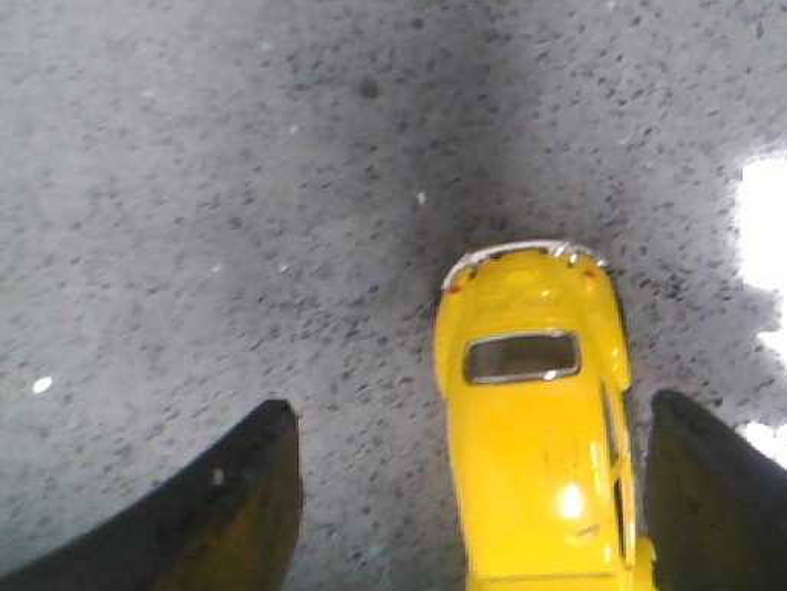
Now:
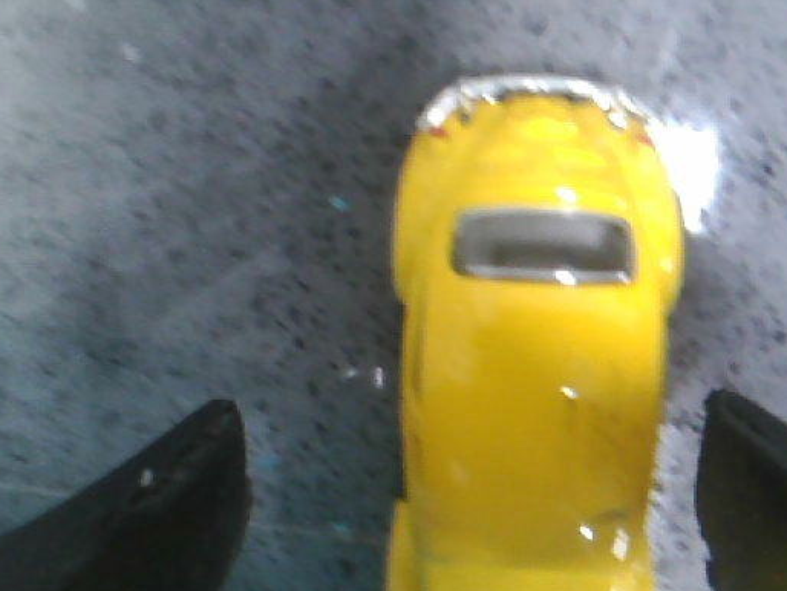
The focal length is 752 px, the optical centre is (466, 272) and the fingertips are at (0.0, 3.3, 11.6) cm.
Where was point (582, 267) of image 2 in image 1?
[549, 367]
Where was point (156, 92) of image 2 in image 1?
[271, 313]
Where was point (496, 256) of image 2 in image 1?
[493, 369]
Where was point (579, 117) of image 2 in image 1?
[545, 264]
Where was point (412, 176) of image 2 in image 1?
[441, 323]
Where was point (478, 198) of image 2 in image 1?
[479, 331]
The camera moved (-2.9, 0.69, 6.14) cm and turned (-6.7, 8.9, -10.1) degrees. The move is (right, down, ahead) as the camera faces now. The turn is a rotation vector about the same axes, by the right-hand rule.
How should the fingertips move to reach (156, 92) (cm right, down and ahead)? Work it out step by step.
Same point in image 1: (271, 313)
Lens distortion: small
Corrected for the turn = (271, 313) rotated by (6.7, -8.9, 10.1) degrees = (143, 177)
Parallax in y = 177 - 92 = 85 px
Pixels from centre = 177 - 272 = -95 px
Depth = (focal length · move down - pixels from centre · move ahead) / parallax = (752 · 0.69 - (-95) · 6.14) / 85 = (518.88 - (-583.3)) / 85 = 1102.18 / 85 = 13.0 cm
Right of the camera = (x - centre x) · depth / focal length = (156 - 466) · 13.0 / 752 = -5.4 cm
Down from the camera = (y - centre y) · depth / focal length = (92 - 272) · 13.0 / 752 = -3.1 cm
From the fingertips = (right, down, depth) - fingertips = (-5.4, -3.1, 13.0) - (0.0, 3.3, 11.6) = (-5.4, -6.4, 1.4) cm
Would closing now pinch that exact spot? no
